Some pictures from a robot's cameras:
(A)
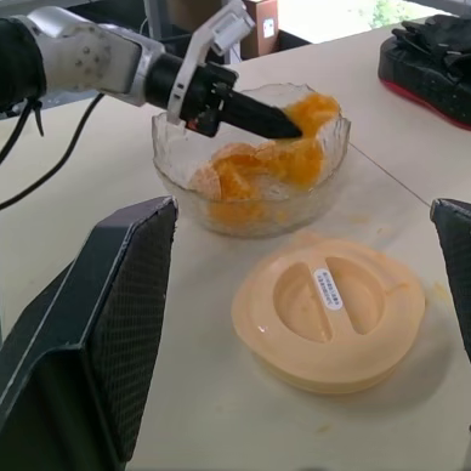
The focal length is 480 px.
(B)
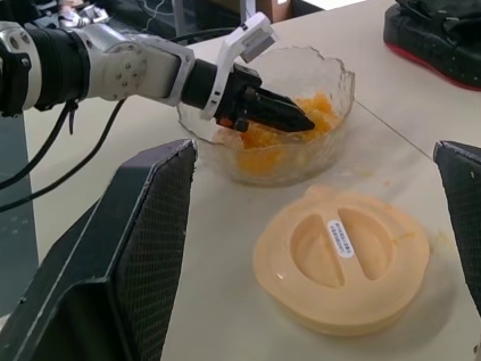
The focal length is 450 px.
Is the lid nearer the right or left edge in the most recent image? Right.
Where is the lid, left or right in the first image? Right.
